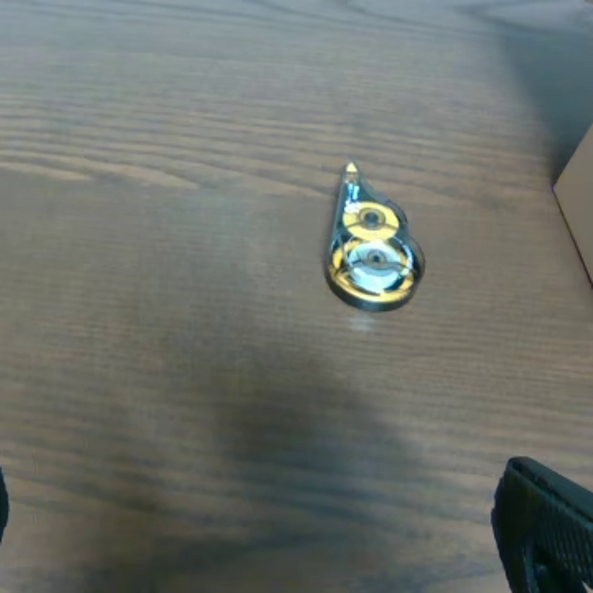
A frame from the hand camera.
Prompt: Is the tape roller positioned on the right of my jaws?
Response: yes

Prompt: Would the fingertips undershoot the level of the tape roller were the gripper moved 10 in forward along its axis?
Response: no

